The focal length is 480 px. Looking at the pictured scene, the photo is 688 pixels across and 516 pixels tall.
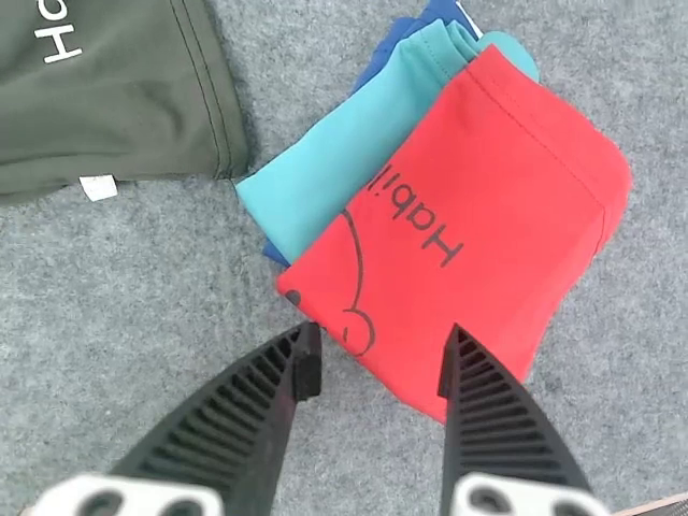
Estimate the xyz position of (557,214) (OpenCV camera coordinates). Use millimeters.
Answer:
(104, -23, 250)

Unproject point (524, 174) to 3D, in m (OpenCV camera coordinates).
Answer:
(0.087, -0.043, 0.250)

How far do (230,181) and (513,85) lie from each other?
0.535ft

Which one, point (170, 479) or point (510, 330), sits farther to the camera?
point (510, 330)

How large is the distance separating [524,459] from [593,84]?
33.2cm

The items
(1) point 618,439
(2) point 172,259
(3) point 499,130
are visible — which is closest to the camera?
(3) point 499,130

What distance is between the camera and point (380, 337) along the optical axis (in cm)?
25.0

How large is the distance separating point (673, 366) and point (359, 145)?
0.293m

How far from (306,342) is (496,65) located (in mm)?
190

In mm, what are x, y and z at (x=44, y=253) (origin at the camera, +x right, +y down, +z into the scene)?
(-166, -3, 261)

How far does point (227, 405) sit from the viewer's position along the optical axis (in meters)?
0.097

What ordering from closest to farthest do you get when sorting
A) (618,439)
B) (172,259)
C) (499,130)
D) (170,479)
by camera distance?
(170,479)
(499,130)
(172,259)
(618,439)

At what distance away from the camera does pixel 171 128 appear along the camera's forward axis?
0.902 feet

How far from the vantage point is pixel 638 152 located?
13.81 inches

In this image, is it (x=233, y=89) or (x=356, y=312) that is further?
(x=233, y=89)

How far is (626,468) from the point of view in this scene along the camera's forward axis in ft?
1.150

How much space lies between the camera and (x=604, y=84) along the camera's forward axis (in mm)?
343

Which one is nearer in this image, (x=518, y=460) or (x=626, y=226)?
(x=518, y=460)

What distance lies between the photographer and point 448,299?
252 millimetres

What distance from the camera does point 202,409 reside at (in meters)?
0.094

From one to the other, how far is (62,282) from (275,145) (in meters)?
0.139

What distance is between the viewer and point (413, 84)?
0.254 metres

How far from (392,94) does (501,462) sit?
20.6 centimetres
